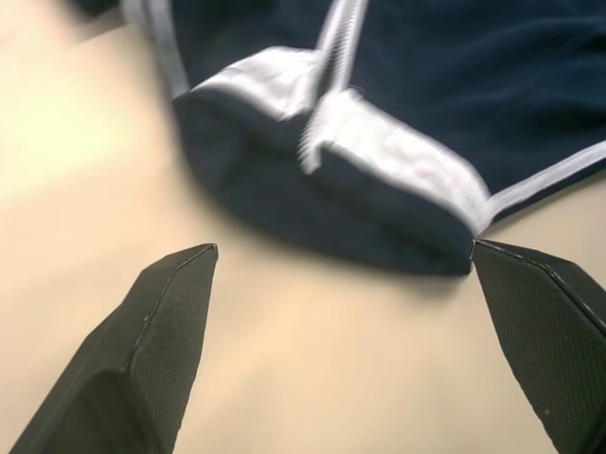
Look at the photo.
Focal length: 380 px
Input: What's the z-distance of point 165,351 from the camera? Tell me briefly.
Output: In this image, the depth of point 165,351 is roughly 6.7 centimetres.
Input: camera to point 490,262 distance pls
Tell me briefly.
Output: From the lens, point 490,262 is about 9.2 centimetres away.
Input: Assess if point 116,335 is at a larger distance from the camera than point 444,155.
Output: no
Input: What's the z-distance of point 134,290 from the camera? Tell me briefly.
Output: In this image, the depth of point 134,290 is roughly 7.1 centimetres.
Input: I'd like to know the distance between point 545,348 and point 444,155. Tell me briefly.
Output: As the crow flies, point 545,348 to point 444,155 is 16.0 centimetres.
Input: 10 centimetres — is point 545,348 closer than that to the camera?
Output: yes
Input: Camera distance of point 188,312? Tell me briefly.
Output: The z-distance from the camera to point 188,312 is 7.8 centimetres.
